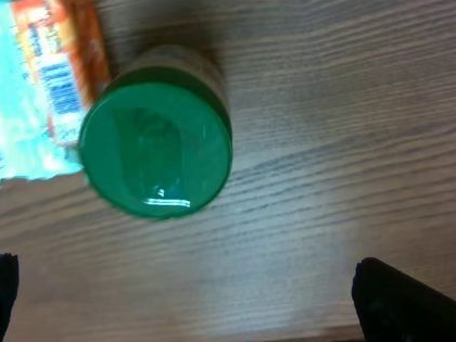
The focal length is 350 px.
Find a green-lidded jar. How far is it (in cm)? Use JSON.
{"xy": [154, 140], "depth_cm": 14.2}
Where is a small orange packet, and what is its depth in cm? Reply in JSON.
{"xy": [58, 26], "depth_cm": 16.0}
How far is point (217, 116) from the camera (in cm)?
13.7
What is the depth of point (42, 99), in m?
0.17
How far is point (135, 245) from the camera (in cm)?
27.8
